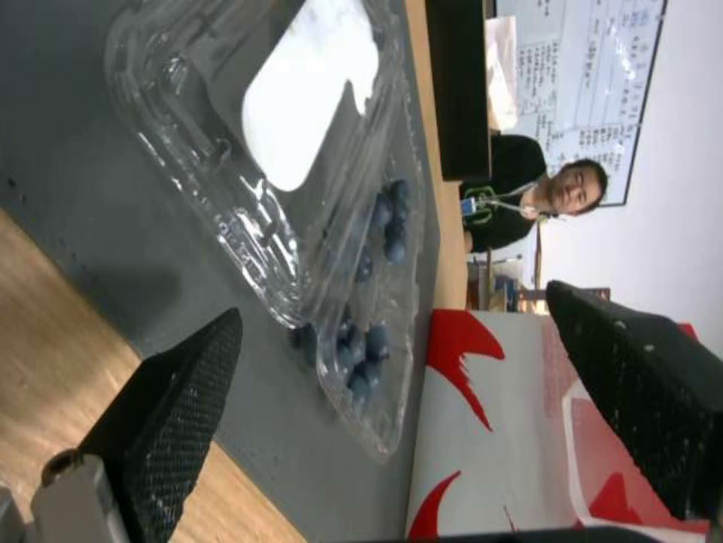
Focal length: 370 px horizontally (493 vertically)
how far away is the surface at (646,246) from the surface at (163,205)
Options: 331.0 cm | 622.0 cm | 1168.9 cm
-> 331.0 cm
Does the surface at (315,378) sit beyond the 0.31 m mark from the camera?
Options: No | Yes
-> No
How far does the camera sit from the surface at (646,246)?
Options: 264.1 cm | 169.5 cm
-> 264.1 cm
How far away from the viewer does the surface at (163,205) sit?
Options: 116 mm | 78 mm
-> 116 mm
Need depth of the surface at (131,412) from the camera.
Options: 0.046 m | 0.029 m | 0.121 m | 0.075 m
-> 0.075 m
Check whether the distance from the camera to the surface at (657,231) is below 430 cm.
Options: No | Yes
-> Yes
